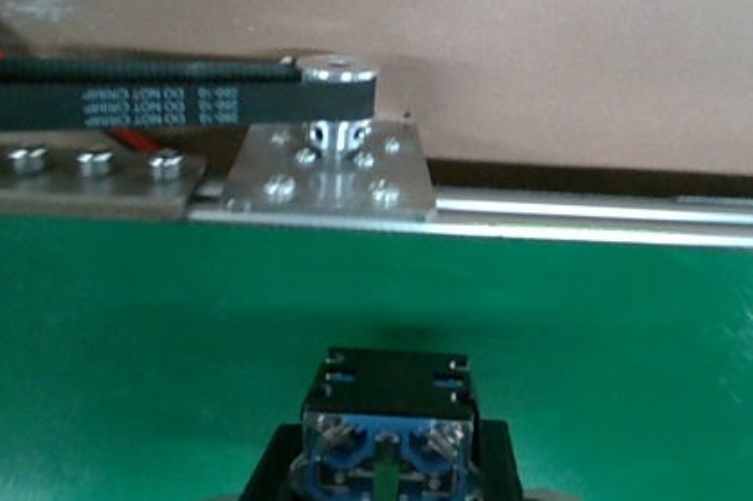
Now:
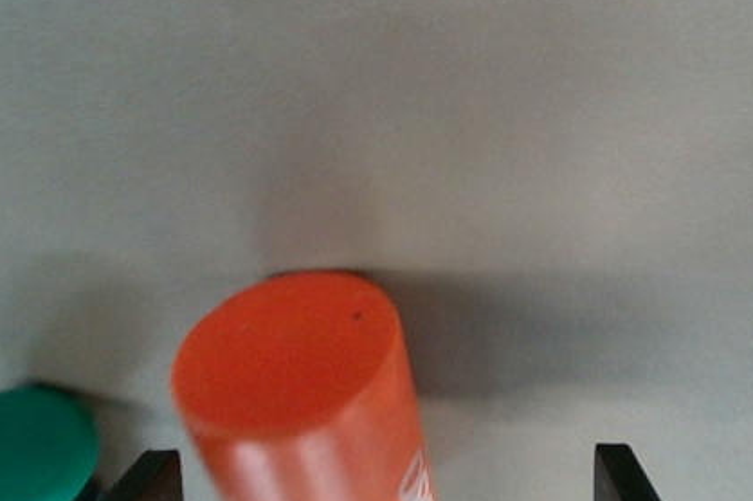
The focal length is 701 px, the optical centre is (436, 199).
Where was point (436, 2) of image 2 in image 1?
out of view
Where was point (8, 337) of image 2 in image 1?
out of view
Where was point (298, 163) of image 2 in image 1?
out of view
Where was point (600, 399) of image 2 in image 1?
out of view
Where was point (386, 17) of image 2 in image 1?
out of view
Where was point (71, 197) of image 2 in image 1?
out of view
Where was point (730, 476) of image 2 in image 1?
out of view
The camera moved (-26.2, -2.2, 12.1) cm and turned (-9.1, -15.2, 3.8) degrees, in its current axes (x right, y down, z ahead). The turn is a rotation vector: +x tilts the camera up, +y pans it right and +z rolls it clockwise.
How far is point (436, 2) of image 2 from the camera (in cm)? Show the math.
Match in image 1: out of view, so can't triangulate
Estimated depth ≈ 12.0 cm
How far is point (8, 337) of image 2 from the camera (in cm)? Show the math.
Match in image 1: out of view, so can't triangulate
Estimated depth ≈ 17.6 cm
